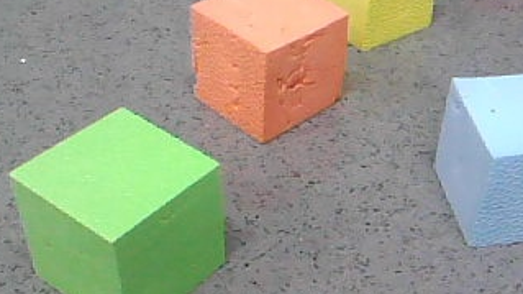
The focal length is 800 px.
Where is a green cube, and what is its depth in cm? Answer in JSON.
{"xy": [120, 204], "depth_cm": 31.6}
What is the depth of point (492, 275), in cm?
38.5
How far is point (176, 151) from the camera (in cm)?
34.1
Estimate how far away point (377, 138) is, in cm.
45.4
